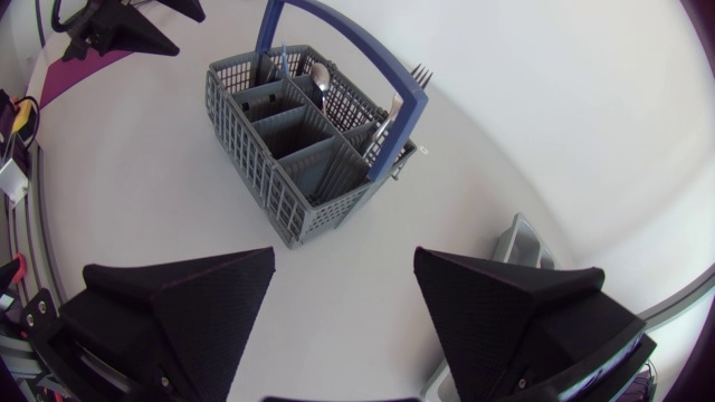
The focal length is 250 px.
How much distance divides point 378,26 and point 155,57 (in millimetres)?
615

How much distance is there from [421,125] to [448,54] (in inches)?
10.34

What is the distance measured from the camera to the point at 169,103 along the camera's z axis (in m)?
0.327

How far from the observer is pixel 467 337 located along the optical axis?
61mm

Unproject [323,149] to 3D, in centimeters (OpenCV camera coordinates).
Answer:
(-2.4, -3.9, 24.8)

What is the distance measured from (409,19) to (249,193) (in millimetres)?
632

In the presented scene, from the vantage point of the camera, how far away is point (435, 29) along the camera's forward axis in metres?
0.559

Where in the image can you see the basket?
(303, 134)

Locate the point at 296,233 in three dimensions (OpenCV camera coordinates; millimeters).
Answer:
(-49, 45, 242)

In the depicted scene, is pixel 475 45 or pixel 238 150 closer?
pixel 238 150

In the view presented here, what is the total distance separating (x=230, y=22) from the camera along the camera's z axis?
20.09 inches

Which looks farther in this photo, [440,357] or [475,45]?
[475,45]

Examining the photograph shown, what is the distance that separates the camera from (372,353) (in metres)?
0.251

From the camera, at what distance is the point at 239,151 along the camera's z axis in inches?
9.91

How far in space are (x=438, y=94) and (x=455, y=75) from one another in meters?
0.074

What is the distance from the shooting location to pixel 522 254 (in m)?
0.400

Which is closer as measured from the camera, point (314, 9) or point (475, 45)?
point (314, 9)

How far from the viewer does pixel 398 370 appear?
9.71 inches
